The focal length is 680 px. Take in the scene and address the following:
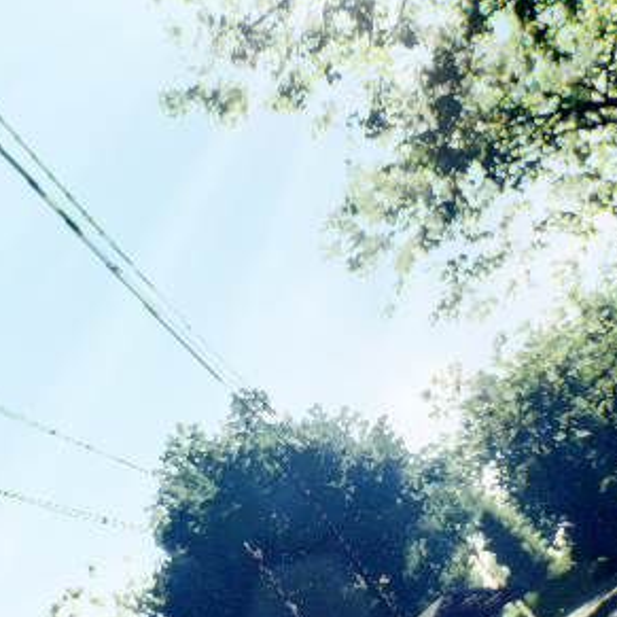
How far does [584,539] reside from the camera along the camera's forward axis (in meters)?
55.4

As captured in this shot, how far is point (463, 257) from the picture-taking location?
18.4 meters

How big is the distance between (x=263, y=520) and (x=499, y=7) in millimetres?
43115

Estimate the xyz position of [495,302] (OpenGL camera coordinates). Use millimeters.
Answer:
(5640, -24, -20814)

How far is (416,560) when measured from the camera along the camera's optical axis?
53141 mm

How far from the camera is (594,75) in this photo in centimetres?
1821

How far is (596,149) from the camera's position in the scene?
23.2 meters

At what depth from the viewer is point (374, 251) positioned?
22.0 m

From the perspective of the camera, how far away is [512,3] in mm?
17047

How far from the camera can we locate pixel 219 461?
52726mm

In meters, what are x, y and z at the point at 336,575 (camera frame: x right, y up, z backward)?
(2.13, -20.89, -49.45)

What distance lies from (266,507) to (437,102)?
4769 cm

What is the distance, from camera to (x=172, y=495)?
211 feet

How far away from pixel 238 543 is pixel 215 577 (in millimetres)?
3830

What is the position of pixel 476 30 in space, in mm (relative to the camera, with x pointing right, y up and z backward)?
(3748, 5859, -16664)
